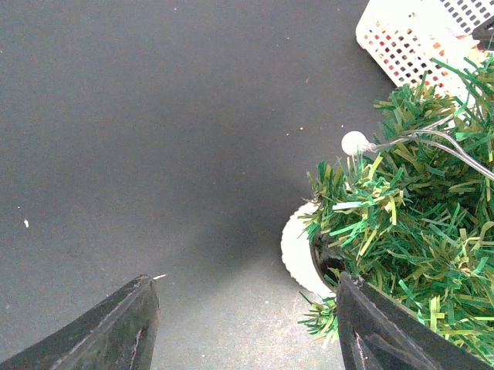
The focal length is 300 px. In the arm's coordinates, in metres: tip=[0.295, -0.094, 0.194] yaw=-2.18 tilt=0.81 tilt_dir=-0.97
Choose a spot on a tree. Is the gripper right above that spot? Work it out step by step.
Tree: pixel (409, 223)
Spot straight below the gripper: (178, 283)
Gap right in the image ~ 0.065 m
Gap up in the image ~ 0.025 m
Image right, in the arm's axes = (cos(yaw), sin(yaw)) = (cos(-2.18), sin(-2.18)) = (-0.572, -0.820)
Image up, in the arm's axes = (-sin(yaw), cos(yaw)) = (0.820, -0.572)
Move = gap right * image right + gap up * image up = 0.065 * (-0.572, -0.820) + 0.025 * (0.820, -0.572) = (-0.017, -0.068) m
New position = tip + move = (0.295, -0.094) + (-0.017, -0.068) = (0.278, -0.162) m
Distance to move = sqrt((-0.017)**2 + (-0.068)**2) = 0.070 m
Lined up (within 0.02 m)? 0.070 >= 0.02, so no
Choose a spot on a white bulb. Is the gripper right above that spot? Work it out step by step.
White bulb: pixel (354, 142)
Spot straight below the gripper: (178, 283)
Gap right in the image ~ 0.090 m
Gap up in the image ~ 0.088 m
Image right, in the arm's axes = (cos(yaw), sin(yaw)) = (cos(-2.18), sin(-2.18)) = (-0.572, -0.820)
Image up, in the arm's axes = (-sin(yaw), cos(yaw)) = (0.820, -0.572)
Move = gap right * image right + gap up * image up = 0.090 * (-0.572, -0.820) + 0.088 * (0.820, -0.572) = (0.021, -0.124) m
New position = tip + move = (0.295, -0.094) + (0.021, -0.124) = (0.316, -0.218) m
Distance to move = sqrt(0.021**2 + (-0.124)**2) = 0.126 m
Lined up (within 0.02 m)? 0.126 >= 0.02, so no
